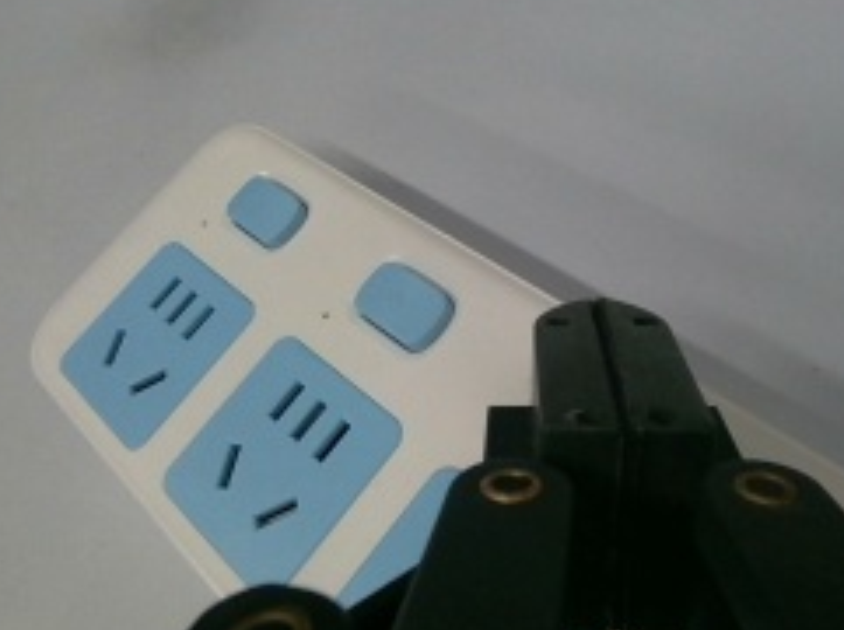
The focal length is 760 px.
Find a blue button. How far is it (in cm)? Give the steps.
Pixel: (407, 306)
Edge pixels: (386, 330), (426, 277)
Span in the image = √((426 − 386)² + (330 − 277)²) = 66 px
Actual span ≈ 1.1 cm
Distance from the camera = focal length × actual span / span in the image = 760 × 1.1 / 66 = 12.7 cm
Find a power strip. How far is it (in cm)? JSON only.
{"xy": [285, 348], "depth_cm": 13.5}
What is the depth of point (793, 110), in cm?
15.9
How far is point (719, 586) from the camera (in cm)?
6.3
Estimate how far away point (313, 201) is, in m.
0.150
